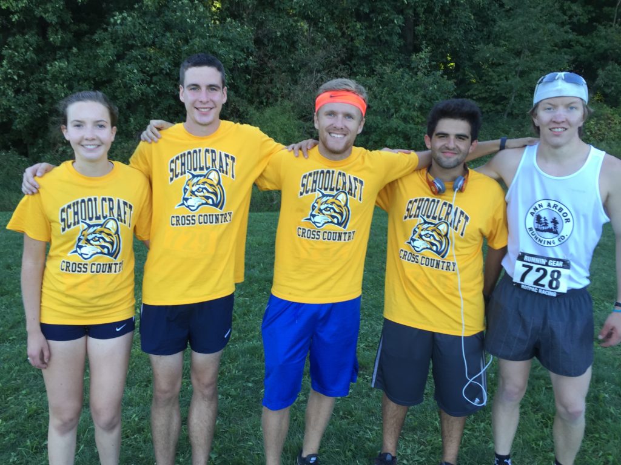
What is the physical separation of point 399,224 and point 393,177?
321 millimetres

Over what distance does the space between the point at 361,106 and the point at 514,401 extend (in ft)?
7.14

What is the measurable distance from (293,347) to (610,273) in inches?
270

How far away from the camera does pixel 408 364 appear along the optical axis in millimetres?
3223

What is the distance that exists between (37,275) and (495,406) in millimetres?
2997

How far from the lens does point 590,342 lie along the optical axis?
304cm

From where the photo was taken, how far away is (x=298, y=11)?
17344 mm

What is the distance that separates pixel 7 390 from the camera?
166 inches

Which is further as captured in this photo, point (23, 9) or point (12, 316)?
point (23, 9)

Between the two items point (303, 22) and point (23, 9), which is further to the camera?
point (303, 22)

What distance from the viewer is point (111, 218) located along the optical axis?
111 inches

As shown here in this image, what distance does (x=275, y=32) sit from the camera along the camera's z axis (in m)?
17.1

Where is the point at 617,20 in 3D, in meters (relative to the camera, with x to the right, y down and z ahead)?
(12.68, -8.77, 20.38)

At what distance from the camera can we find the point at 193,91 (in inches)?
120

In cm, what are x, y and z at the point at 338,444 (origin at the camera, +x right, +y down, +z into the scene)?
(21, 159, 371)

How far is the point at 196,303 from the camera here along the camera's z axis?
3.04 m

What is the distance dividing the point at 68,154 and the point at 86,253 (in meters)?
15.8

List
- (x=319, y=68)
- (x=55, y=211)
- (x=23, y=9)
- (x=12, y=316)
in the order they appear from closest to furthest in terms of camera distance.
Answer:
(x=55, y=211), (x=12, y=316), (x=23, y=9), (x=319, y=68)

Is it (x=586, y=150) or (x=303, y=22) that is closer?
(x=586, y=150)

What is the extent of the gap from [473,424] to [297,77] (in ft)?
50.5

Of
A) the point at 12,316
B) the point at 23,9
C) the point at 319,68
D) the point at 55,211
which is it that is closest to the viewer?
the point at 55,211

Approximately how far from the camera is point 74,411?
2.86 m

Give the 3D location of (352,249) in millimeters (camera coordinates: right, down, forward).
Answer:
(272, 112, 3188)
